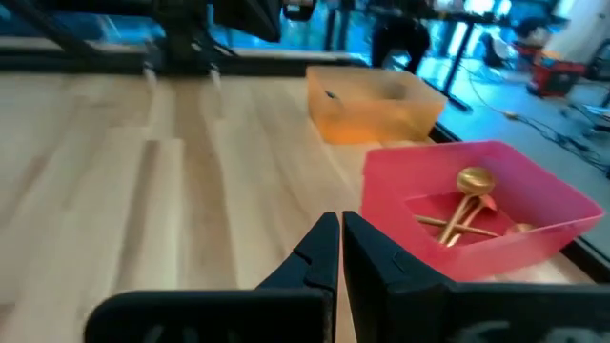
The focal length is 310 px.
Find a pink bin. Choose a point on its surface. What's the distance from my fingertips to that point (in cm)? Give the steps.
Where the fingertips would meet: at (340, 225), depth ≈ 10.9 cm
Pink bin: at (410, 172), depth ≈ 34.3 cm
Ahead = object depth − fingertip depth = 34.3 − 10.9 = 23.4 cm
Right of the fingertips ≈ 10.0 cm
Down from the fingertips ≈ -1.8 cm
Distance = √(ahead² + right² + down²) = √(23.4² + 10.0² + (-1.8)²) = 25.5 cm
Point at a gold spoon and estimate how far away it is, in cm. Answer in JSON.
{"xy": [467, 230], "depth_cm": 30.6}
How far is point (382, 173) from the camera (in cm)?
33.1
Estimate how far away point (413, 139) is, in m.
0.470
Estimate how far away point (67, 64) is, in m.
0.500
